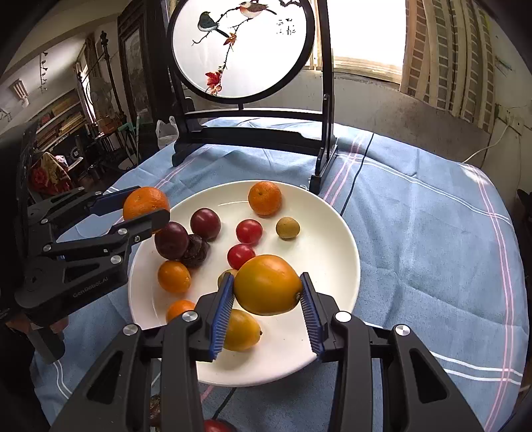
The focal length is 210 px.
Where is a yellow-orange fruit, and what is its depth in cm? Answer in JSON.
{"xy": [267, 289], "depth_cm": 10.1}
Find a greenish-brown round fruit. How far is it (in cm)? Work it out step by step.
Location: (288, 228)
Edges: (278, 220), (296, 237)
Apparent span = √((296 - 278)² + (237 - 220)²) = 25 px
True span ≈ 2.8 cm
Distance = focal length × true span / apparent span = 210 × 2.8 / 25 = 23.5 cm
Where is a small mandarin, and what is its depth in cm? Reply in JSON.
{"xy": [265, 198], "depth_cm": 25.4}
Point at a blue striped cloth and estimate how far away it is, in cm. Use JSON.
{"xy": [432, 233], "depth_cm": 22.9}
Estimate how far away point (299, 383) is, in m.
0.14
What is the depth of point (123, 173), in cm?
187.0
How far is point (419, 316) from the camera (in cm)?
16.0
